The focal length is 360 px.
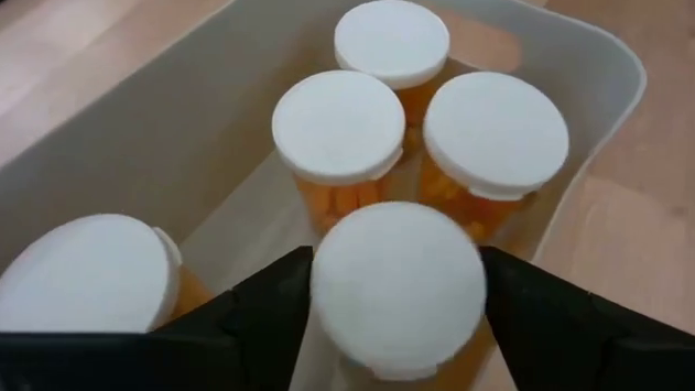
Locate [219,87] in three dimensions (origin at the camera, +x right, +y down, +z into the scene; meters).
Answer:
(-0.054, -0.046, 0.151)

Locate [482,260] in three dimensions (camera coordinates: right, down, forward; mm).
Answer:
(36, 17, 94)

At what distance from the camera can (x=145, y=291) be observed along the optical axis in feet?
0.263

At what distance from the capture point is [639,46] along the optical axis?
245 mm

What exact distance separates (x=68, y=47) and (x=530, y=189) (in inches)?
12.07

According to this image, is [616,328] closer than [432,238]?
Yes

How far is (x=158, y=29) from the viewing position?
10.21 inches

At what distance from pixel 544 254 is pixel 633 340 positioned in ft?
0.443

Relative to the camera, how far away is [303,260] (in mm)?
93

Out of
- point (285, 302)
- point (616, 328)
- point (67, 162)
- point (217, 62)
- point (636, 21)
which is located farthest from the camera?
point (636, 21)

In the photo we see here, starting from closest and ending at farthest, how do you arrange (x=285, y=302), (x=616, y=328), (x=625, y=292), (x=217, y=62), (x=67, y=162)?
1. (x=616, y=328)
2. (x=285, y=302)
3. (x=67, y=162)
4. (x=217, y=62)
5. (x=625, y=292)

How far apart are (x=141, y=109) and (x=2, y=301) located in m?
0.072

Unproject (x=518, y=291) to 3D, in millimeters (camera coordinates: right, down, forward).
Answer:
(38, 21, 78)

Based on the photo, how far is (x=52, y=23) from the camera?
263 millimetres

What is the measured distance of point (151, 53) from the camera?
9.73 inches

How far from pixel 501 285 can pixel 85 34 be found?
31.5 centimetres

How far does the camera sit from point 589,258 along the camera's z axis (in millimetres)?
174

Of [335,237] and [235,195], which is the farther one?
[235,195]

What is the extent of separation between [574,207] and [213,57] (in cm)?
19.1

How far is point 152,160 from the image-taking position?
0.140 m

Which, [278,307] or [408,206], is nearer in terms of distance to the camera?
[278,307]

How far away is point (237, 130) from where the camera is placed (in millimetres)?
171
